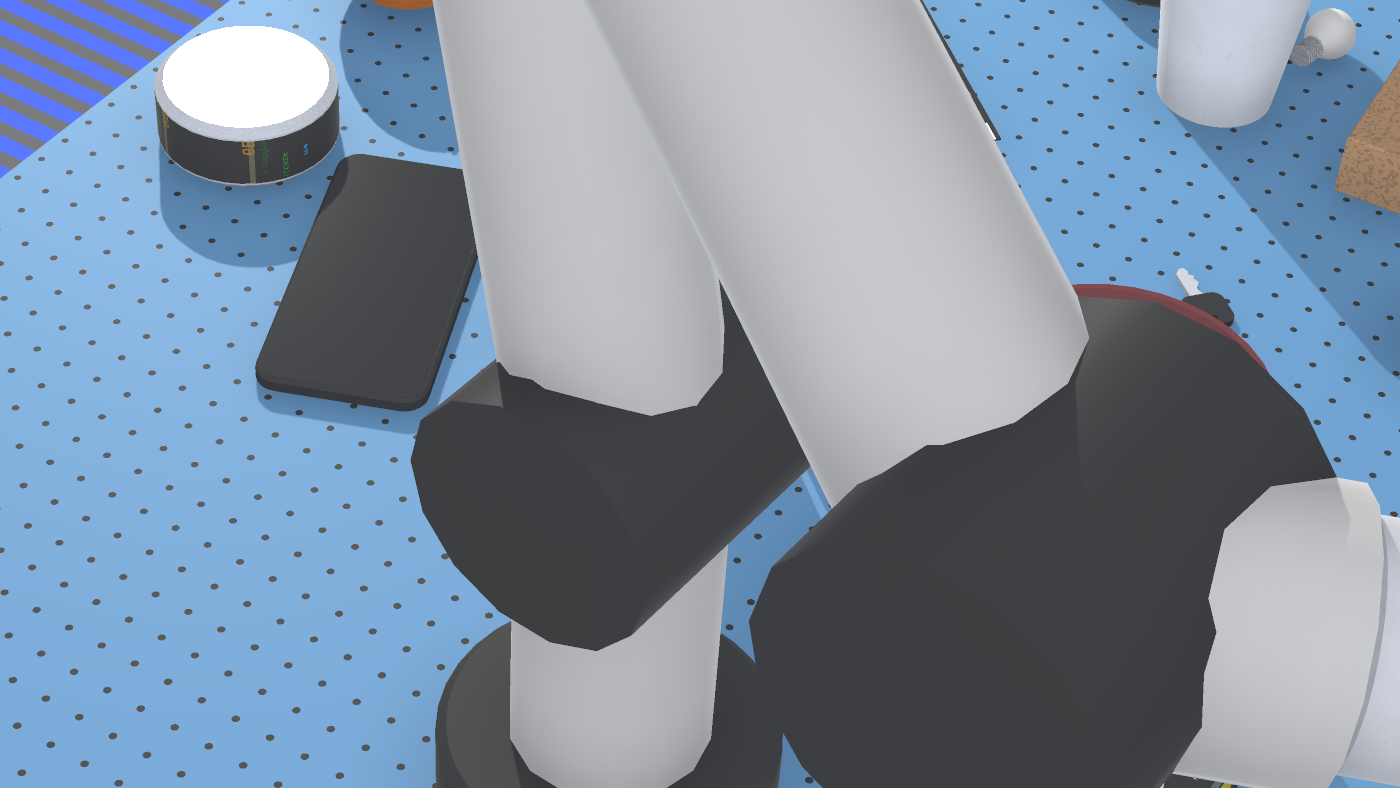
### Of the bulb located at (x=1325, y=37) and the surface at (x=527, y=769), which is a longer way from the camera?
bulb located at (x=1325, y=37)

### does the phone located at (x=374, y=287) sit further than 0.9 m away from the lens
yes

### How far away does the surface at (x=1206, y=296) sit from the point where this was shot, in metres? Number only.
1.40

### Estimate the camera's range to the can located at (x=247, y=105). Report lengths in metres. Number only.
1.41

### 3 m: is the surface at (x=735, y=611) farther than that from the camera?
no

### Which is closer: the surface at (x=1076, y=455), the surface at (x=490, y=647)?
surface at (x=1076, y=455)

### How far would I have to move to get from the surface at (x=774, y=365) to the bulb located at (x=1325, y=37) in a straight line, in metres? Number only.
0.84

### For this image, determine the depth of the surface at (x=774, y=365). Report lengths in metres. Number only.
0.75

